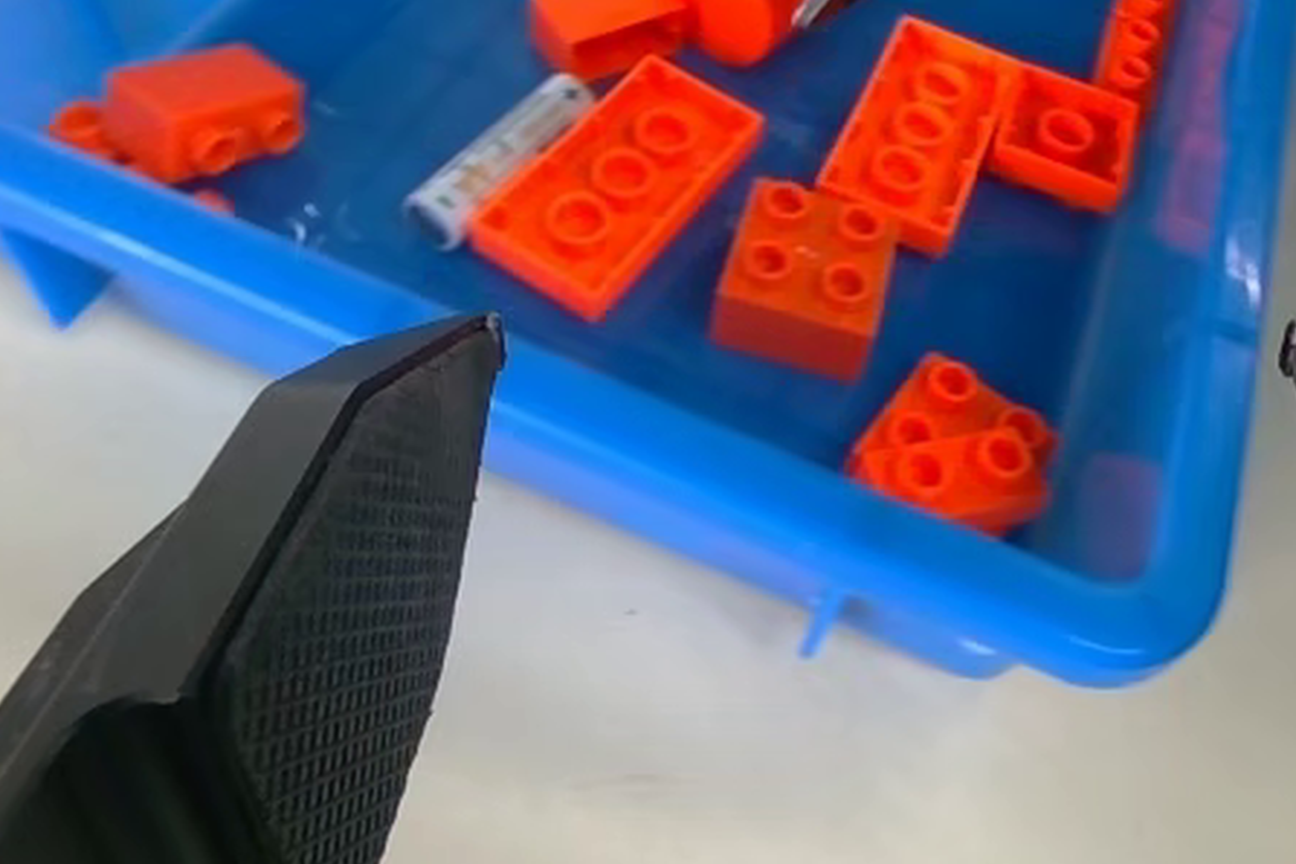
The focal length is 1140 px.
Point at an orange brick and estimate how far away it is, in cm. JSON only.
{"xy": [801, 294], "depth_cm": 21.0}
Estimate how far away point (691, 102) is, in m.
0.245
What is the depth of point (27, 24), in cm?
20.0
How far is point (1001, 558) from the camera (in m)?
0.147
